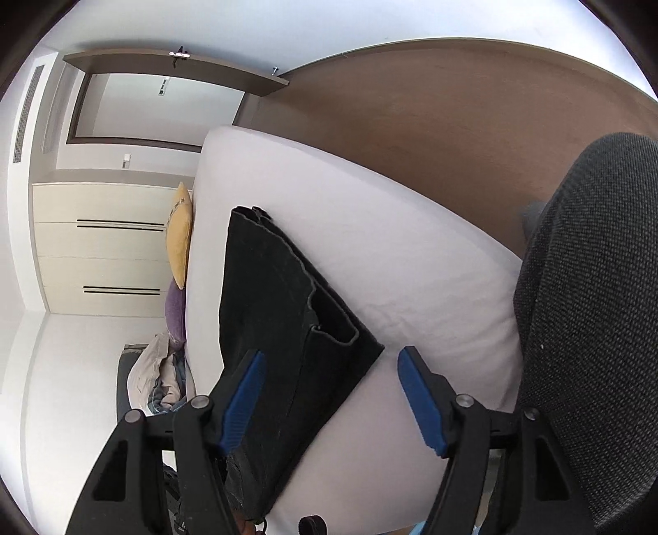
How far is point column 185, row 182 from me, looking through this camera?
Roughly 1.936 m.
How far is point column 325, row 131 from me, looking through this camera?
Roughly 1.097 m.
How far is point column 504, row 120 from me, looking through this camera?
Roughly 0.457 m.
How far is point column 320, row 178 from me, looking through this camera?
Roughly 0.210 m.
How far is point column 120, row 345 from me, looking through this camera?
Roughly 1.691 m.
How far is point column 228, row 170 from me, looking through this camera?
Roughly 0.512 m.
